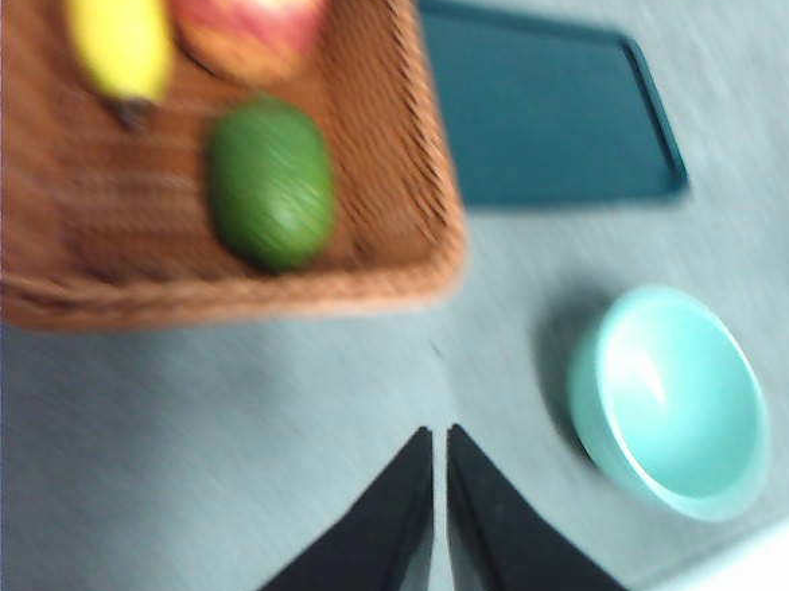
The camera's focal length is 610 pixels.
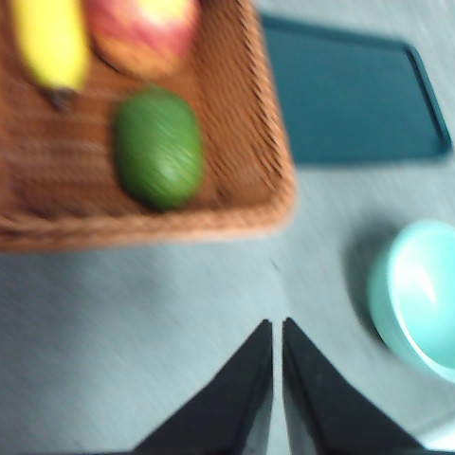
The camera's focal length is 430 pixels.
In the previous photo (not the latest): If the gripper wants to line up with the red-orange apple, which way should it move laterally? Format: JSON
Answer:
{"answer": "left"}
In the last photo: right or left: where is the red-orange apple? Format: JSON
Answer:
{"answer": "left"}
